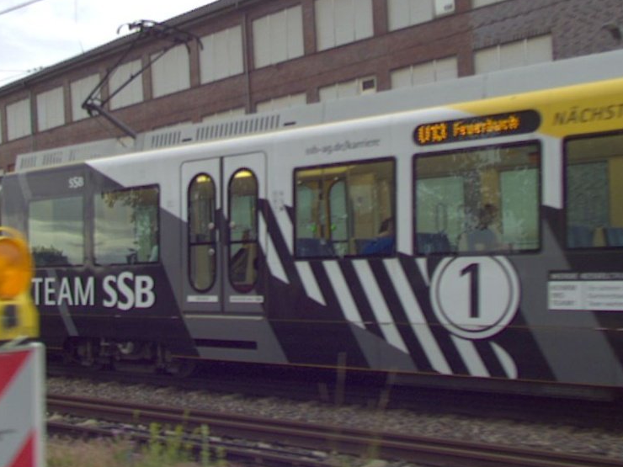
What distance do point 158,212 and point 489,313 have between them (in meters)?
5.08

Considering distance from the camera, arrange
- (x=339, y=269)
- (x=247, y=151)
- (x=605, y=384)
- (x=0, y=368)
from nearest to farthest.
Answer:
1. (x=605, y=384)
2. (x=339, y=269)
3. (x=247, y=151)
4. (x=0, y=368)

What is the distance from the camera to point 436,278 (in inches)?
380

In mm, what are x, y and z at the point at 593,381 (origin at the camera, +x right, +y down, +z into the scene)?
(2829, 1471, 8859)

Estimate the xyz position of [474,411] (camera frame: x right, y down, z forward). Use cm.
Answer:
(176, 191, 940)

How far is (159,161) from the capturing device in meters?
12.1

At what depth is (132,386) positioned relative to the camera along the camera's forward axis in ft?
37.8

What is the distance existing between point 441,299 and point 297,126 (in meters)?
2.86

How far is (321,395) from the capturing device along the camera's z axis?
10.9 metres

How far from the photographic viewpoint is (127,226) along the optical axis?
13.7 m

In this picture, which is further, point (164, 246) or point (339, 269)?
point (164, 246)

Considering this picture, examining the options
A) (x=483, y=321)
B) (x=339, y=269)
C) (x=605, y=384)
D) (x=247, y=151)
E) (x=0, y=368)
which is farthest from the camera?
(x=0, y=368)

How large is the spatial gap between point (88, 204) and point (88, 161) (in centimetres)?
294

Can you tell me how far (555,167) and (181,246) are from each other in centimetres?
520

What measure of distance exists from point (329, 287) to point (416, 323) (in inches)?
48.6

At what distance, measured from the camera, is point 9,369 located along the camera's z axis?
13.9m

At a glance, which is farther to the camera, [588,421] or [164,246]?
[164,246]

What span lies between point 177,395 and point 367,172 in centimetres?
444

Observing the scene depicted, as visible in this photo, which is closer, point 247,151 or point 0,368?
point 247,151

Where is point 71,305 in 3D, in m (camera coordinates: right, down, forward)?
(-3.86, 1.12, 13.13)

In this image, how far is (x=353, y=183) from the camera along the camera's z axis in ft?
42.5

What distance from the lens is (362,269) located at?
1016 cm

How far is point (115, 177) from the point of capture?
12.7 m
